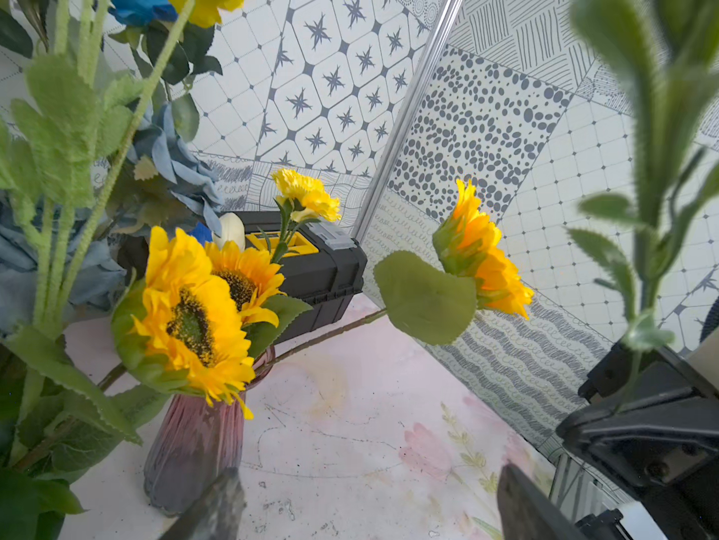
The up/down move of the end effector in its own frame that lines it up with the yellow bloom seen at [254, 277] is 2.5 cm down.
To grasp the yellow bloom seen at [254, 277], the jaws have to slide left.
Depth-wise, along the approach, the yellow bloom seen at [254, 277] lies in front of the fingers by 18.8 cm.
